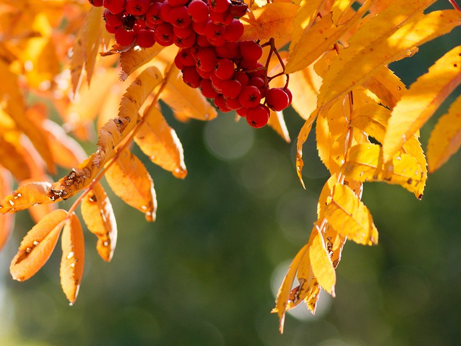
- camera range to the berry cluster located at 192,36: 376 millimetres
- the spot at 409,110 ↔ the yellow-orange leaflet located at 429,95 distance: 10 millimetres
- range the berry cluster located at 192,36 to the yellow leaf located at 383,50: 73 millimetres
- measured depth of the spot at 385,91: 386 millimetres
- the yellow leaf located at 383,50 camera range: 350 millimetres
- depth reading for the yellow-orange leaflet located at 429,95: 339 millimetres
